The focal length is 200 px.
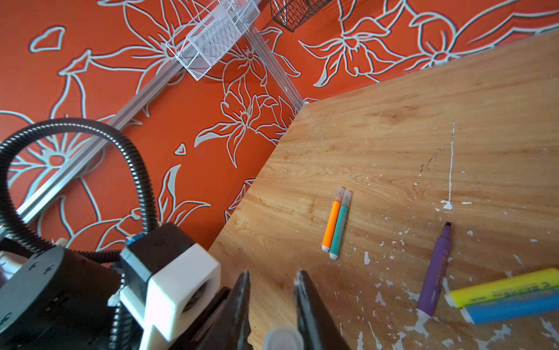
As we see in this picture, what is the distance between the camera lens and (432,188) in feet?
1.047

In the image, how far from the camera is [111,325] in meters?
0.152

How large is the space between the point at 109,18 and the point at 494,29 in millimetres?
912

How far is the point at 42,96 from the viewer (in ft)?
1.508

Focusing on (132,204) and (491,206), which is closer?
(491,206)

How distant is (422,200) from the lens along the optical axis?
0.318 metres

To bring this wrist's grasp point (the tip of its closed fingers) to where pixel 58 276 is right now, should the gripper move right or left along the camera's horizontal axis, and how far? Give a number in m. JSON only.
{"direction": "left", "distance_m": 0.141}

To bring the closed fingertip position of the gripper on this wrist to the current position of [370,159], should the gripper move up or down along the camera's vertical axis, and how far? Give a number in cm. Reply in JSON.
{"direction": "up", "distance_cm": 7.1}

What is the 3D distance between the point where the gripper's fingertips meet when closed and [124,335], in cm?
10.9

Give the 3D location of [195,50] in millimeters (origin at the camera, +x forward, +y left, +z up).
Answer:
(557, 221, 315)

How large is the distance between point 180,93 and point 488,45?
31.40 inches

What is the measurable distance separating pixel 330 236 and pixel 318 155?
25.8 cm

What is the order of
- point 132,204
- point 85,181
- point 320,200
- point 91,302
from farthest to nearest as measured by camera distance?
point 132,204
point 85,181
point 320,200
point 91,302

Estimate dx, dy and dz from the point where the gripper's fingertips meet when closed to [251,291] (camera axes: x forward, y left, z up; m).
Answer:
(0.340, 0.047, -0.203)

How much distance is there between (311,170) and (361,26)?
0.398 meters

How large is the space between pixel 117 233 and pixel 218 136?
0.401m

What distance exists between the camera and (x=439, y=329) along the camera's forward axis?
0.224 meters

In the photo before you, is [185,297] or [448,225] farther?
[448,225]

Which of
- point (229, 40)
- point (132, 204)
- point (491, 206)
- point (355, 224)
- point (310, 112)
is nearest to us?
point (491, 206)

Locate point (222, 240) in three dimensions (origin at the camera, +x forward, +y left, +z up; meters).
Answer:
(0.630, 0.163, -0.215)

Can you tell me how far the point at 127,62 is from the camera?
0.548 m

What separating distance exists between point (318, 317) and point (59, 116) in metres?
0.696

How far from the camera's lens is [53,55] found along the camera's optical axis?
466mm

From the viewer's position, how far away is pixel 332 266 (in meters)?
0.350

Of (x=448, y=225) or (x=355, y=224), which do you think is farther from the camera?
(x=355, y=224)

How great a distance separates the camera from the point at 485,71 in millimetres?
384

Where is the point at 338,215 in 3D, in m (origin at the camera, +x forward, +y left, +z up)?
(0.391, -0.130, -0.087)
